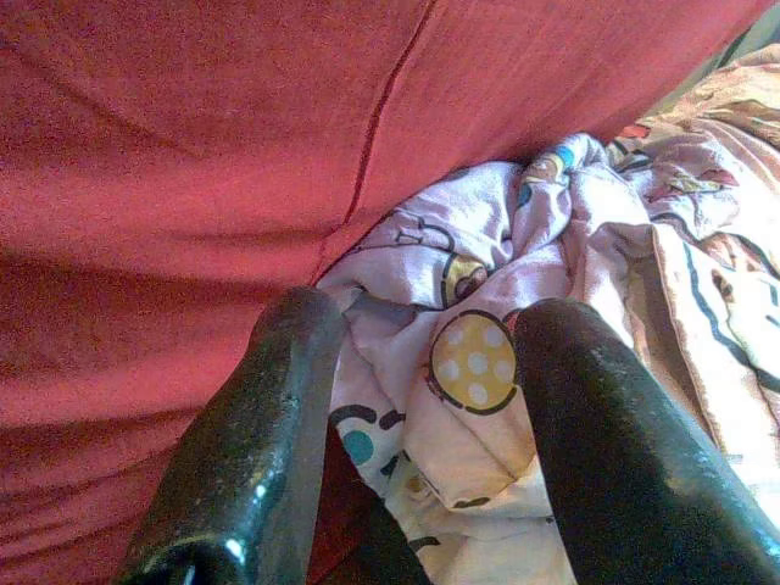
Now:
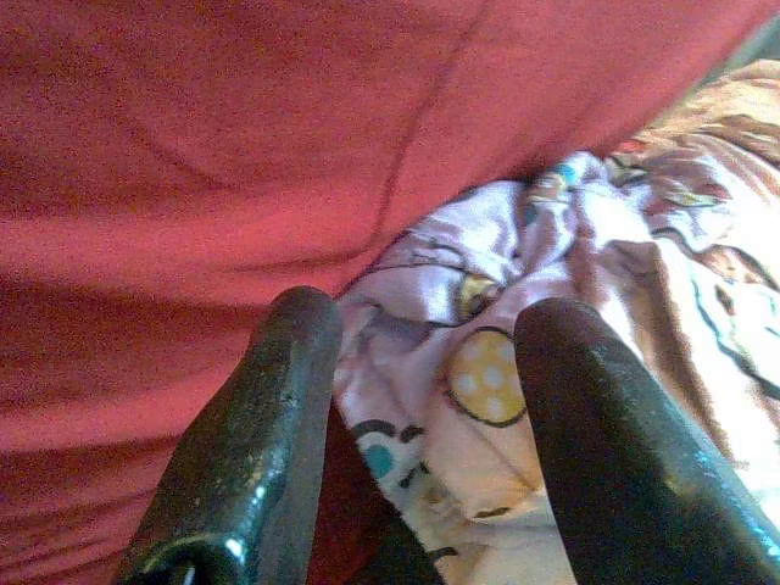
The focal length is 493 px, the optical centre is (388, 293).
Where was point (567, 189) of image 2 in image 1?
[564, 171]
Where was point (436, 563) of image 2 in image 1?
[418, 553]
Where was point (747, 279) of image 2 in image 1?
[749, 267]
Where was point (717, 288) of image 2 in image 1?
[714, 273]
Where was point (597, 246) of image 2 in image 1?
[592, 229]
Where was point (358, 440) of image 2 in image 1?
[338, 425]
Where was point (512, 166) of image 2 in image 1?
[506, 146]
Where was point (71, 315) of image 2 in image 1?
out of view
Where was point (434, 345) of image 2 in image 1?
[418, 329]
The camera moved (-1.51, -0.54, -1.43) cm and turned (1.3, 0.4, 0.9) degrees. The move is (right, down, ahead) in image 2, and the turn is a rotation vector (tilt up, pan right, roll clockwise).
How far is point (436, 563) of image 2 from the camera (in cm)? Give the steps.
In image 1: (418, 553)
Lens distortion: small
Corrected for the turn = (418, 553) rotated by (-1.3, -0.4, -0.9) degrees = (419, 567)
Parallax in x = 419 − 436 = -17 px
Pixels from centre = 419 − 388 = 31 px
Depth = (focal length × move right − pixels from centre × move ahead) / parallax = (493 × (-1.51) − 31 × (-1.43)) / (-17) = (-744.43 − (-44.33)) / (-17) = -700.1 / (-17) = 41.2 cm
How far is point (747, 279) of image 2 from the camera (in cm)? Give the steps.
In image 1: (749, 267)
Lens distortion: small
Corrected for the turn = (749, 267) rotated by (-1.3, -0.4, -0.9) degrees = (743, 273)
Parallax in y = 273 − 279 = -6 px, too small to triangulate
Depth ≈ 52.9 cm
